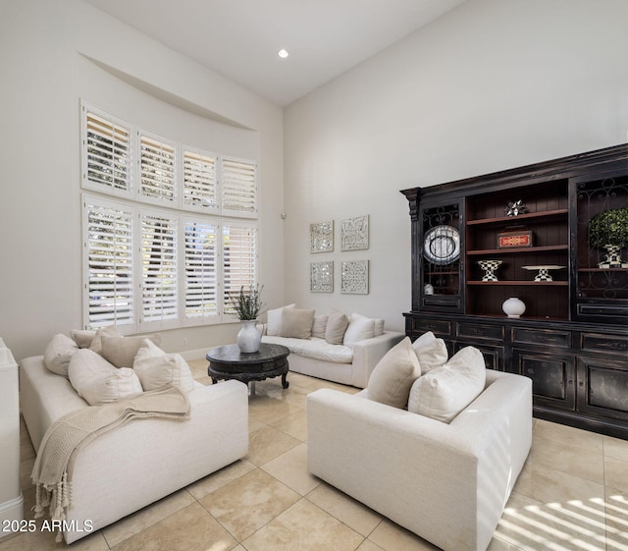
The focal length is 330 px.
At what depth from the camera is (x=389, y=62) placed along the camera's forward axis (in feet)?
16.0

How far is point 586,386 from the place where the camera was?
2824 mm

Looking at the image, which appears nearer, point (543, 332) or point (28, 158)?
point (543, 332)

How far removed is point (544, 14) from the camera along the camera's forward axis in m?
3.53

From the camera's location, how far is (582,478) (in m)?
2.15

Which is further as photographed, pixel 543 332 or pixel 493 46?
pixel 493 46

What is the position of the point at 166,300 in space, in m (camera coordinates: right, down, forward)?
(-2.26, 0.38, 5.01)

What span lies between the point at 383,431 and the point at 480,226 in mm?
3054

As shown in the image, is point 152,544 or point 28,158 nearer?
point 152,544

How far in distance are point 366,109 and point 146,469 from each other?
17.4 ft

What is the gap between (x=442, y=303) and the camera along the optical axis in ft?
12.4

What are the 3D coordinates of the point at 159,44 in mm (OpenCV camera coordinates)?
(-2255, -3364, 4770)

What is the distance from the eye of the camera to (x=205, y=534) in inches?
67.1

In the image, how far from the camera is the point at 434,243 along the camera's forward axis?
156 inches

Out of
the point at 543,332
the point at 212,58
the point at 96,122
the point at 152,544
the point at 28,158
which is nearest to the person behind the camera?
the point at 152,544

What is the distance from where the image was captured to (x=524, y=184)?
10.6 feet

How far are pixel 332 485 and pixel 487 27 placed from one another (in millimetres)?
5083

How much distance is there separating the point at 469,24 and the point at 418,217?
2501 millimetres

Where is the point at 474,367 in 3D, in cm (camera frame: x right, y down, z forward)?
(102, 59, 208)

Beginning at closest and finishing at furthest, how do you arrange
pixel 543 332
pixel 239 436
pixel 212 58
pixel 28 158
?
pixel 239 436, pixel 543 332, pixel 28 158, pixel 212 58

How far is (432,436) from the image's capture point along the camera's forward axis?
1.56 m

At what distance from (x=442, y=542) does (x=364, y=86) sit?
5.60 metres

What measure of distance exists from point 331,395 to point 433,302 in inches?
89.3
